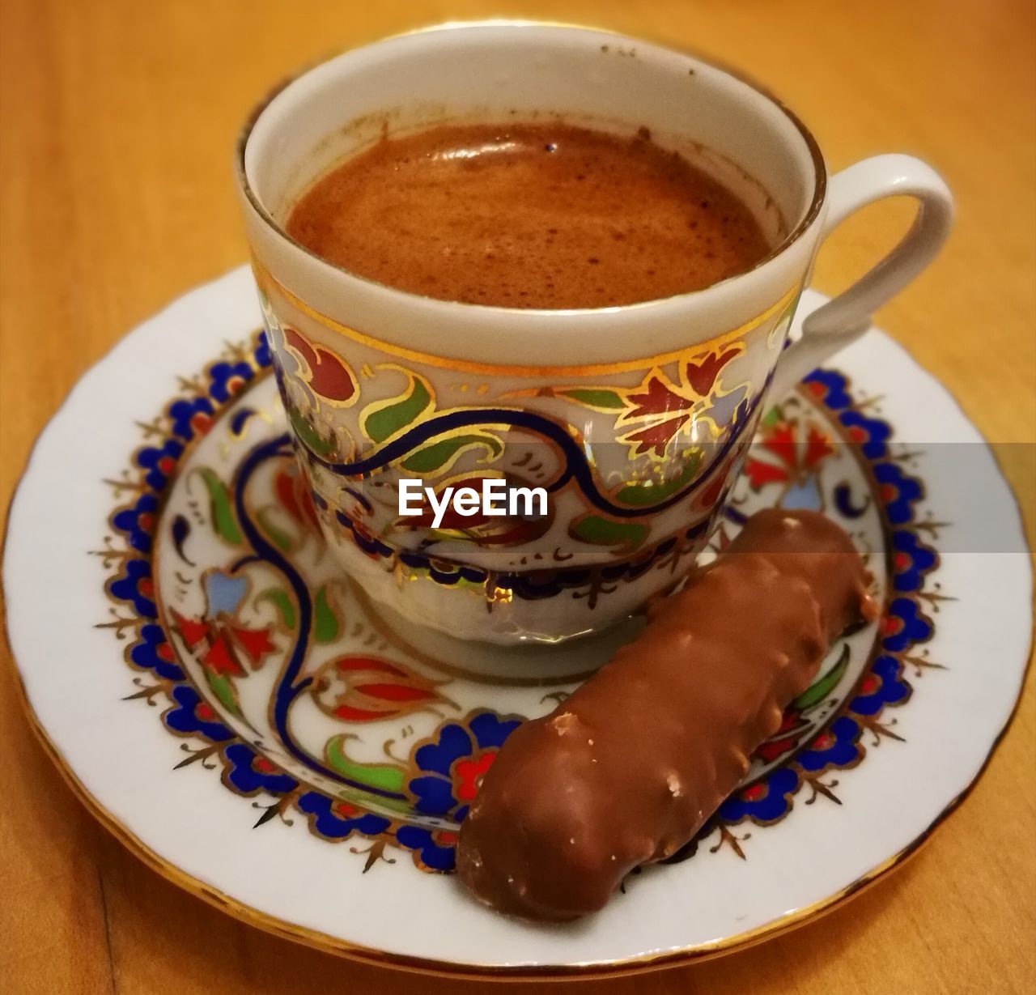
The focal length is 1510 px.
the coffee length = 60 mm
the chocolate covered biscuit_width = 18 mm
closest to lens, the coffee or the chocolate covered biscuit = The chocolate covered biscuit
